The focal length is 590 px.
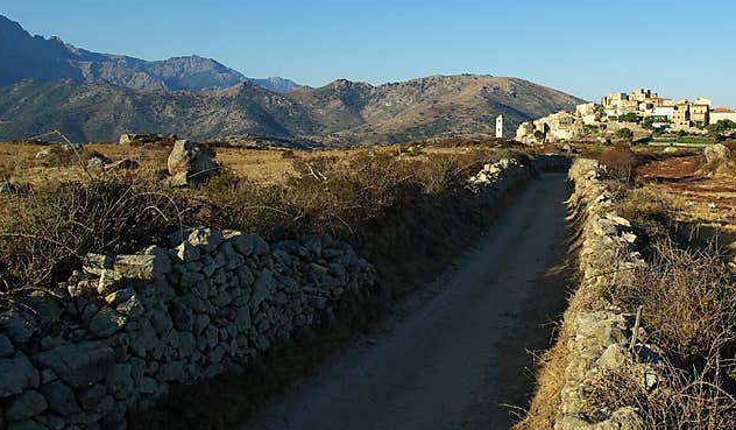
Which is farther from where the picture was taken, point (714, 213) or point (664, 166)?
point (664, 166)

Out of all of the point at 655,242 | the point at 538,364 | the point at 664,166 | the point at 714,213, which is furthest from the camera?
the point at 664,166

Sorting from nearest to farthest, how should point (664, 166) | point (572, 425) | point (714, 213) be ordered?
1. point (572, 425)
2. point (714, 213)
3. point (664, 166)

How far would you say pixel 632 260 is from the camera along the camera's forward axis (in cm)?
1094

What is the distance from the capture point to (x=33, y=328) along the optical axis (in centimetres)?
589

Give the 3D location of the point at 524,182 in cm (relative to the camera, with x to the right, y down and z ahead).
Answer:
(997, -207, 3669)

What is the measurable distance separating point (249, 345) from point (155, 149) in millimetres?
28313

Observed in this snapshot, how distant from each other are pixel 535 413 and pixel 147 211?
19.0 ft

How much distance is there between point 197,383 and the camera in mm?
7295

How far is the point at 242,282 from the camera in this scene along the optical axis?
8.64 meters

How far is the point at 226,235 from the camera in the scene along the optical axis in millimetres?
8785

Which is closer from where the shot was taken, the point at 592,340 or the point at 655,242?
the point at 592,340

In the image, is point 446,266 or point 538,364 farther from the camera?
point 446,266

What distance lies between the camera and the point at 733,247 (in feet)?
57.8

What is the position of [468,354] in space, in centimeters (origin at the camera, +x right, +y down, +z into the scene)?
(170, 235, 969)

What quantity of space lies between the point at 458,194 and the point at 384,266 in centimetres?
920

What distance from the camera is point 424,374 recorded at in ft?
29.5

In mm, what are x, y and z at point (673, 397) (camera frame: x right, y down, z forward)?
(2896, 1734, 5273)

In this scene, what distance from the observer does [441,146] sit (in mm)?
63544

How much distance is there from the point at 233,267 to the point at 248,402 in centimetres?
191

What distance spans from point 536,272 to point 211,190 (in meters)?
8.38

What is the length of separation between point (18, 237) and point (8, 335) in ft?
5.72

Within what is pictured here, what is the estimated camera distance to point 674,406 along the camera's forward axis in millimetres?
5218
